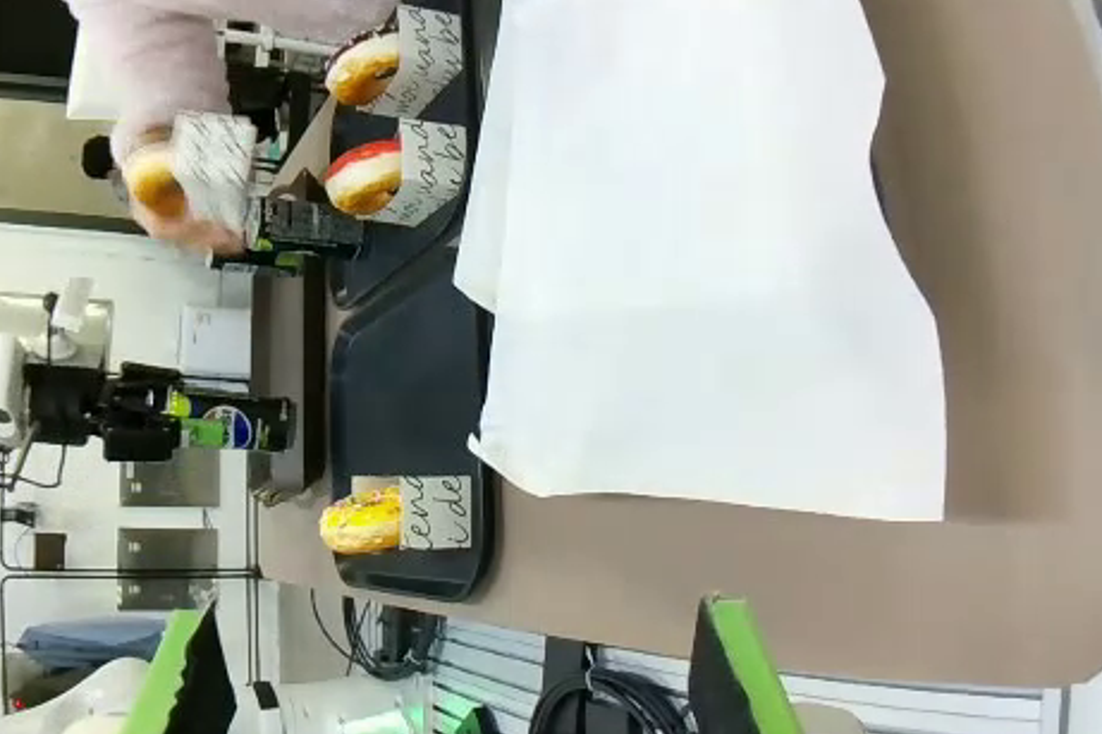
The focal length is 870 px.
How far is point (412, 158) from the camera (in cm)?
64.9
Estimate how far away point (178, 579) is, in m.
3.918
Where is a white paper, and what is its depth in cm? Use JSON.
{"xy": [436, 503], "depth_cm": 60.0}
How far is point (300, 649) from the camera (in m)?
3.593
